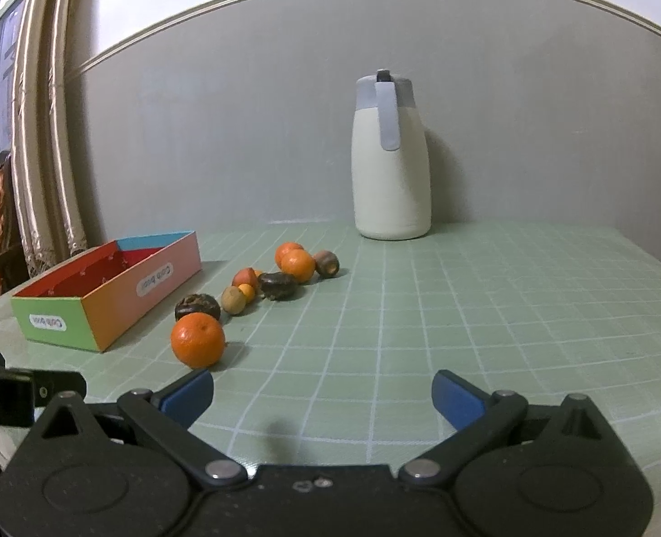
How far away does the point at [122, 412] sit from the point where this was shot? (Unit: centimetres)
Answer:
7 centimetres
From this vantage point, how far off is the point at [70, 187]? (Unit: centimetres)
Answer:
70 centimetres
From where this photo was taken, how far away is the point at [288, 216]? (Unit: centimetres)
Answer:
67 centimetres
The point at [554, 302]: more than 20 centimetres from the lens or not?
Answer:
yes
